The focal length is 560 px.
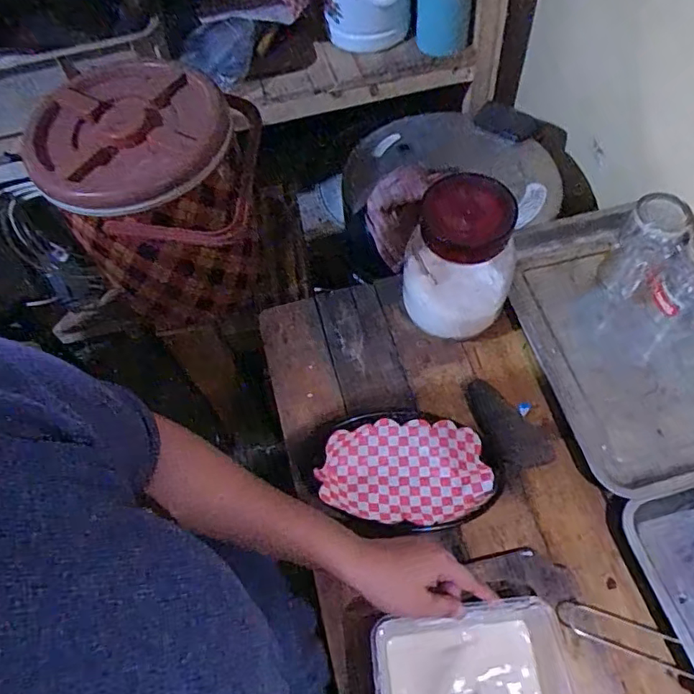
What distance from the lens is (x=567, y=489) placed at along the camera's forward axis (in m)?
0.64

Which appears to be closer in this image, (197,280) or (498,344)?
(498,344)

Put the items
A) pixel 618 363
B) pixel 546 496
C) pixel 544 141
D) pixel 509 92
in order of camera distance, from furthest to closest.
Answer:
pixel 509 92
pixel 544 141
pixel 618 363
pixel 546 496

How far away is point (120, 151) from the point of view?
76.7cm

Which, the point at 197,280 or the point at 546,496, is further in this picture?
the point at 197,280

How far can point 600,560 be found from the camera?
2.009 ft

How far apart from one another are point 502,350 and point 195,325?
20.41 inches

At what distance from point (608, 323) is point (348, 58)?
0.80 m

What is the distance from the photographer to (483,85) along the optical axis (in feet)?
3.81

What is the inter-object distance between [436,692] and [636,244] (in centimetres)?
57.1

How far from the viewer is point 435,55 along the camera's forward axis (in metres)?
1.14

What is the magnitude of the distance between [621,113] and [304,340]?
0.71 m

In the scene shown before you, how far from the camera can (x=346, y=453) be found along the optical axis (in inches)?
26.03

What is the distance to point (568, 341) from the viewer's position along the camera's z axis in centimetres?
71.5

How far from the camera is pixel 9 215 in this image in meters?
1.27

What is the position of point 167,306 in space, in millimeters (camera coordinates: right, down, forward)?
(-291, -66, 904)

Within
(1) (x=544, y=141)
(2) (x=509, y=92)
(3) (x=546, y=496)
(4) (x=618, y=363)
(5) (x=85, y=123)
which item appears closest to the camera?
(3) (x=546, y=496)

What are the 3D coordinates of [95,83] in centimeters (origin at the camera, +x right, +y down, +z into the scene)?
(-37.7, -39.4, 83.4)

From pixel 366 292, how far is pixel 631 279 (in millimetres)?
355

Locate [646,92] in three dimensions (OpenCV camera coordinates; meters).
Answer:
(0.504, -0.429, 0.939)

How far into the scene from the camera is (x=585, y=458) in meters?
0.65

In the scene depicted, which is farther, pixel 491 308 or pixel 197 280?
pixel 197 280

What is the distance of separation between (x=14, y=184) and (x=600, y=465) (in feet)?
4.04
